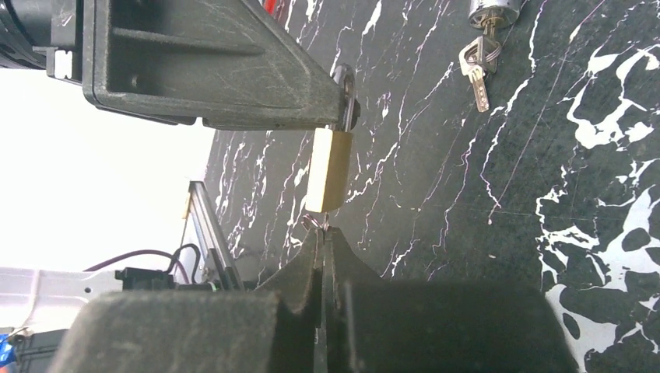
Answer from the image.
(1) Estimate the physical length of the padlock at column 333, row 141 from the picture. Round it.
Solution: 3 centimeters
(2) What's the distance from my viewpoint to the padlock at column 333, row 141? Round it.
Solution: 12 centimeters
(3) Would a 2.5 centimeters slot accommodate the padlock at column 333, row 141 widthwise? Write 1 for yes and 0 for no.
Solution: 1
